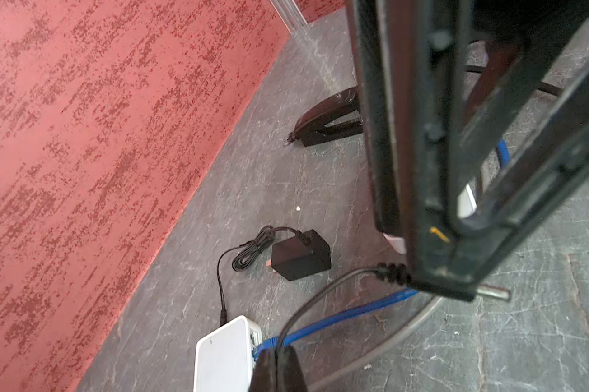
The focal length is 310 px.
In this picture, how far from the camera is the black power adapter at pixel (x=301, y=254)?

Approx. 0.283 meters

